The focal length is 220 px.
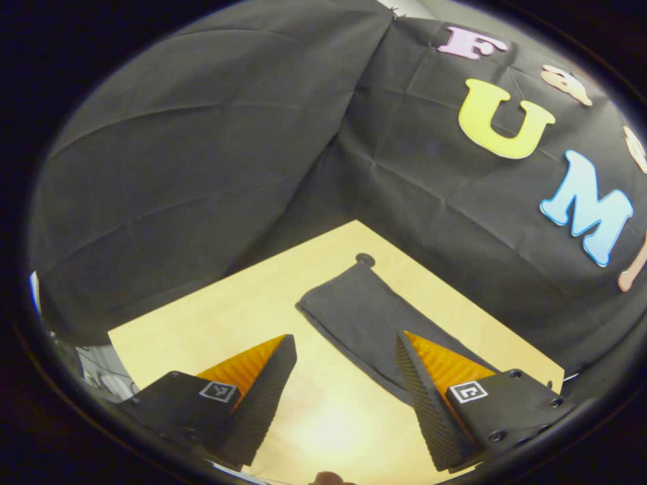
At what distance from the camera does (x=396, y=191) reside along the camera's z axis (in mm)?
841

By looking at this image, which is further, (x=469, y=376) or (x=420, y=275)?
(x=420, y=275)

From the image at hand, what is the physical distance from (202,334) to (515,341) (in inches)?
38.77

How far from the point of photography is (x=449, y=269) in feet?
2.488

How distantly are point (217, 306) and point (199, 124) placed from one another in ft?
2.134

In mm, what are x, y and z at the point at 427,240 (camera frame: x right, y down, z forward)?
(420, -13, 800)

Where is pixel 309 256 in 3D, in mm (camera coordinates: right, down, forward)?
(-40, 45, 616)

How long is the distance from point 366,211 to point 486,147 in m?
0.635

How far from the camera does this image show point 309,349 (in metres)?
0.398

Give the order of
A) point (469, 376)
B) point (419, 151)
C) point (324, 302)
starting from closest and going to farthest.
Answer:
1. point (469, 376)
2. point (324, 302)
3. point (419, 151)

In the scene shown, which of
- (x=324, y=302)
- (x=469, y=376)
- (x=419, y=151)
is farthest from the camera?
(x=419, y=151)

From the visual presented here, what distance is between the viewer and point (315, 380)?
344mm

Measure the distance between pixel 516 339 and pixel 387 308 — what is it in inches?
23.32

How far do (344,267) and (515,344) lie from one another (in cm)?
73.4

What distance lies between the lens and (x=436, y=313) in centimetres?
53.9

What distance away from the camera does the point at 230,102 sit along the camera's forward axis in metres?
0.555

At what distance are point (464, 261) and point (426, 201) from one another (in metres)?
0.309

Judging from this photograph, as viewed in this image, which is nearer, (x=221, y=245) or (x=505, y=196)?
(x=505, y=196)

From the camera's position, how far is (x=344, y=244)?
27.46 inches

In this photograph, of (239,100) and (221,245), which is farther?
(221,245)

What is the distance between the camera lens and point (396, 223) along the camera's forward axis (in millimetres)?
893

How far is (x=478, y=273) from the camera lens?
0.671 m

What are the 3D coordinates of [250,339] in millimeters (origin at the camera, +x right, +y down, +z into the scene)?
(-155, 221, 384)
